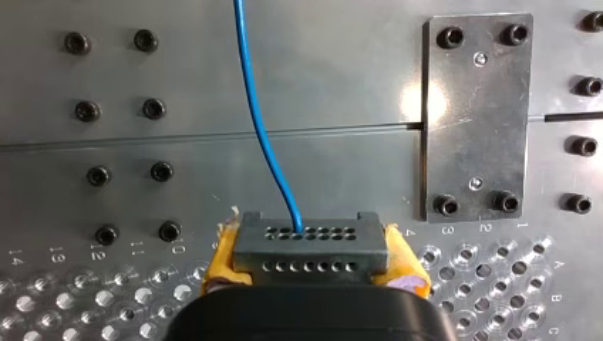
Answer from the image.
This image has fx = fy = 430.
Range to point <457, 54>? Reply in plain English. Point <457, 54> is at a depth of 0.202 m.
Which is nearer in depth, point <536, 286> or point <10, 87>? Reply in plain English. Looking at point <536, 286> and point <10, 87>, what sits nearer the lens is point <10, 87>.
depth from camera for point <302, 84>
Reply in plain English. Seen from the camera, point <302, 84> lies at a depth of 0.205 m.
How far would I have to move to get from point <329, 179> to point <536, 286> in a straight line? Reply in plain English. Taking depth into account, point <329, 179> and point <536, 286> are 0.131 m apart.
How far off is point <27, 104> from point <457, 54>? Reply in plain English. Point <457, 54> and point <27, 104> sit about 0.202 m from each other.
